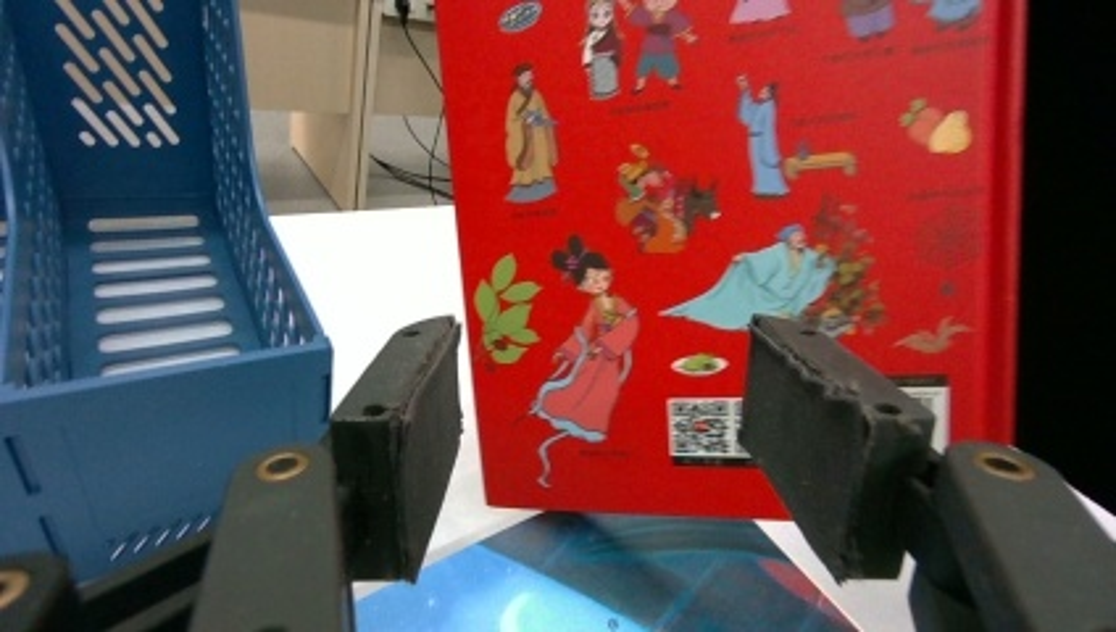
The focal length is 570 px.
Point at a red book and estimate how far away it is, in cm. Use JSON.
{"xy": [735, 198], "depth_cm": 18.3}
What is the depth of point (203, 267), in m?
0.344
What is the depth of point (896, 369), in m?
0.181
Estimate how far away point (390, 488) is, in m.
0.073
